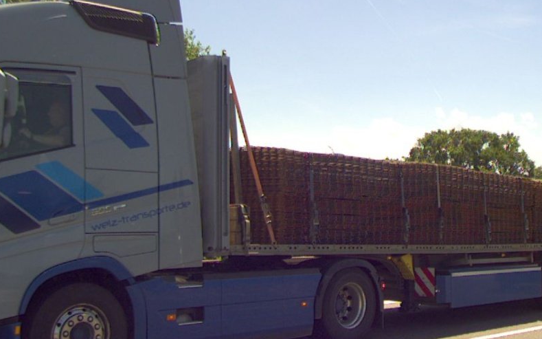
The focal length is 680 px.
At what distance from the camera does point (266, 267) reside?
32.2 feet

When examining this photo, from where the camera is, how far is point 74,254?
6.53 metres

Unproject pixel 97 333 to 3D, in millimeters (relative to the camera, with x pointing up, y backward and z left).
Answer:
(-1529, -6579, 1685)

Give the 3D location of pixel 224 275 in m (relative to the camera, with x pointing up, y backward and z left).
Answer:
(-1.28, -8.52, 0.58)

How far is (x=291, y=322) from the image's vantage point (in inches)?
320

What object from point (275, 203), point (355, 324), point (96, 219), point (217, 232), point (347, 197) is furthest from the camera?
point (347, 197)

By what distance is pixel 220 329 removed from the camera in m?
7.49

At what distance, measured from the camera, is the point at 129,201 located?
22.7 feet

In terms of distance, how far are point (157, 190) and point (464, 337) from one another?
184 inches

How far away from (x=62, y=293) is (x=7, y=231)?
2.42ft

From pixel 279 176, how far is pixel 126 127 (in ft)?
8.64

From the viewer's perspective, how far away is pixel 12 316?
20.3ft

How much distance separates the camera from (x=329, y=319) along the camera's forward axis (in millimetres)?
8556

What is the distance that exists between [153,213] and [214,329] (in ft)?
4.68

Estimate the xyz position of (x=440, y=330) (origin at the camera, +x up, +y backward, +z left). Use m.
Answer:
(-2.26, -9.72, -2.47)

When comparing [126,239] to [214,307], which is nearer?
[126,239]

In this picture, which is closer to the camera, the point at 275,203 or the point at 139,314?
the point at 139,314

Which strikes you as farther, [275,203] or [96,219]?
[275,203]

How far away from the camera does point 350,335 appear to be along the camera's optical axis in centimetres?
902

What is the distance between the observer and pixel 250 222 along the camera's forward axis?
310 inches

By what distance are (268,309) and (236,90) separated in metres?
2.48

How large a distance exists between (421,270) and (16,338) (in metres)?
6.31

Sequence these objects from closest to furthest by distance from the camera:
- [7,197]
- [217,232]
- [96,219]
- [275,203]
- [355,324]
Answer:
[7,197] < [96,219] < [217,232] < [275,203] < [355,324]
